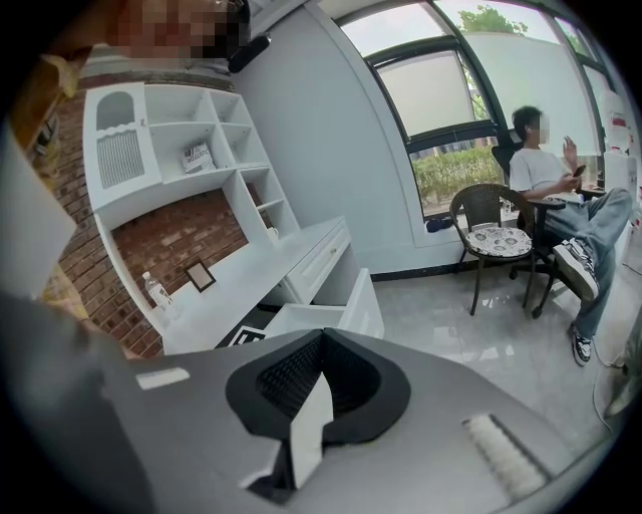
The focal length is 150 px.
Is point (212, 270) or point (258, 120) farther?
point (258, 120)

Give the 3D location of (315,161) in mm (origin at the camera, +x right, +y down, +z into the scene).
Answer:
(-55, -719, 1066)

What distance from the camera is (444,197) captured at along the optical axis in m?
1.07

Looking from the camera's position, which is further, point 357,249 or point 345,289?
point 357,249

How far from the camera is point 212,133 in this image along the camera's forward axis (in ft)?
2.06

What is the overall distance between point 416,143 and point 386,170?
43.5 cm

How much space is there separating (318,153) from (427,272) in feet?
4.25

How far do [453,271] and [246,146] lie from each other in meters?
1.87

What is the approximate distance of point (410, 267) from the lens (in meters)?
1.16

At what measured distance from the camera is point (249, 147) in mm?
893

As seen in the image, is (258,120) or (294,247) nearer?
(294,247)

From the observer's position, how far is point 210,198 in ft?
2.72

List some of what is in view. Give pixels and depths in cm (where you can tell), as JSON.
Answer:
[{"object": "wicker chair", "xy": [497, 236]}, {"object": "drawer", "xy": [322, 319], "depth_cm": 42.2}]

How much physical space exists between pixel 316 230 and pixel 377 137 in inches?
29.82

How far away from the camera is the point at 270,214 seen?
1.10 metres

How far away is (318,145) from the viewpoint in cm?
99.6

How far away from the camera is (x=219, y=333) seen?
281 mm

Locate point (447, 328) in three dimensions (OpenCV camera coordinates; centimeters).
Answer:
(75.2, 44.9, 70.3)
